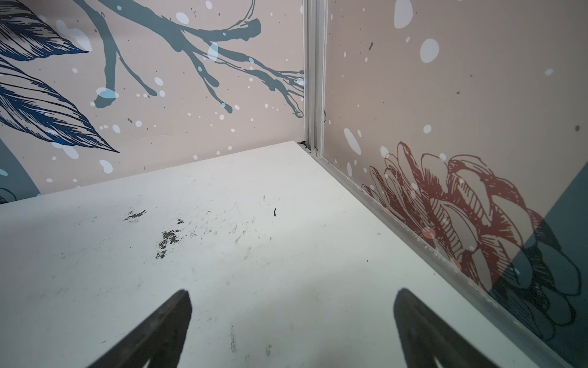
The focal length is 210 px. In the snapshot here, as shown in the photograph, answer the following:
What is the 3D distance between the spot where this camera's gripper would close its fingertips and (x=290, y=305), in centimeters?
12.9

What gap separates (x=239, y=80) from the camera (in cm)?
44.3

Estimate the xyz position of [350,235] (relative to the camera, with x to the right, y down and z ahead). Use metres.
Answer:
(0.076, 0.068, 0.275)

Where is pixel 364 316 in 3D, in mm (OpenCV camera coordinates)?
(67, 120, 195)

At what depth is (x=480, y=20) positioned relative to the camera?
0.617 ft

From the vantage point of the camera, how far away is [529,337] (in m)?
0.206

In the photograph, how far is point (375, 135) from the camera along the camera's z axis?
13.93 inches

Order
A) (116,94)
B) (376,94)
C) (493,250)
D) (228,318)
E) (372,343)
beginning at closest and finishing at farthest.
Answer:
(372,343)
(228,318)
(493,250)
(376,94)
(116,94)

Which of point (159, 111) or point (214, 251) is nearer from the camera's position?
point (214, 251)

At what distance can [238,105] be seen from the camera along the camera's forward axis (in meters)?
0.464

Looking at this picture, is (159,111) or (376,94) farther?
(159,111)

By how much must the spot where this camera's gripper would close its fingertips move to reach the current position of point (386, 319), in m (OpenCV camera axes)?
(0.088, 0.070, 0.098)

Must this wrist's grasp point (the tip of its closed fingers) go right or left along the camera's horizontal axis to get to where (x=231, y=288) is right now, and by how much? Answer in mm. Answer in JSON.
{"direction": "left", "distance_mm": 65}

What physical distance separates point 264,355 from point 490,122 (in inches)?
11.45

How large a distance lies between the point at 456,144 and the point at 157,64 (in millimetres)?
488

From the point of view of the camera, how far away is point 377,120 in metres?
0.341

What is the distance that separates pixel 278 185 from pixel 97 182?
1.225 feet

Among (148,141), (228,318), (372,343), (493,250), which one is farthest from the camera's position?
(148,141)

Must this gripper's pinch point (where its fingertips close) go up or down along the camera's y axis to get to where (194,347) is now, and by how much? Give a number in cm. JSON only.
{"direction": "down", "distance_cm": 8.6}

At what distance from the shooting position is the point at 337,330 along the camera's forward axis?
0.610 ft

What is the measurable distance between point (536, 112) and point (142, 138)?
0.569 m

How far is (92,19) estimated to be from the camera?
325mm

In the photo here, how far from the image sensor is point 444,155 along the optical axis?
25.2 cm

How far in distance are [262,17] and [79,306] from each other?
0.491 m

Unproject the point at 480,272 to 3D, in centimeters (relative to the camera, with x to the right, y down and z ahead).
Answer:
(23.0, 10.5, 25.2)

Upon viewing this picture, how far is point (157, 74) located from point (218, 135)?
0.497 feet

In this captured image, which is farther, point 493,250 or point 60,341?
point 493,250
